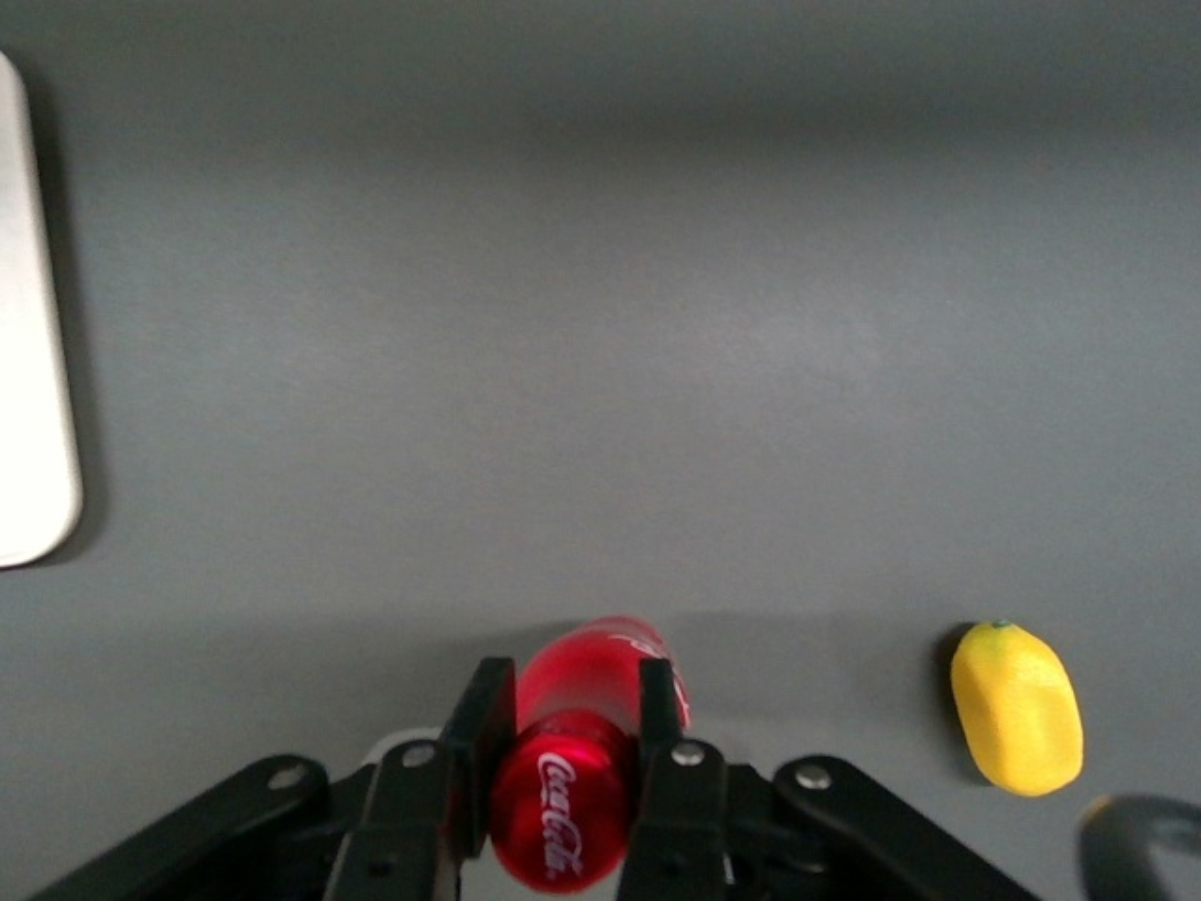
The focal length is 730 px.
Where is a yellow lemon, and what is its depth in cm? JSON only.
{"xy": [1016, 699], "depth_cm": 32.2}
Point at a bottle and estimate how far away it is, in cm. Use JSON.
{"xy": [565, 789], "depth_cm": 12.2}
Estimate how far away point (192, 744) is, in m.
0.366
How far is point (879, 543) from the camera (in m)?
0.366
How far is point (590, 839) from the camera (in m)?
0.123
